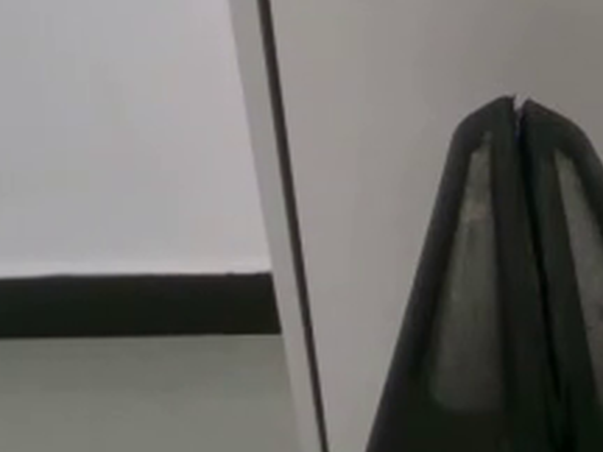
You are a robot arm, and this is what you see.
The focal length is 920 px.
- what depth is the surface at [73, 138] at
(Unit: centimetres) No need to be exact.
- roughly 72 centimetres
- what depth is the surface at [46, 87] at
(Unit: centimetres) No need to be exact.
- roughly 69 centimetres
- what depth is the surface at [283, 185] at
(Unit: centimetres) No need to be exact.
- roughly 35 centimetres
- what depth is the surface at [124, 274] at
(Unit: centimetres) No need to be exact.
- roughly 80 centimetres
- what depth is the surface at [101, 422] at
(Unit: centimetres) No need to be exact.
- roughly 80 centimetres
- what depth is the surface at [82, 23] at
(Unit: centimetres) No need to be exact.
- roughly 65 centimetres
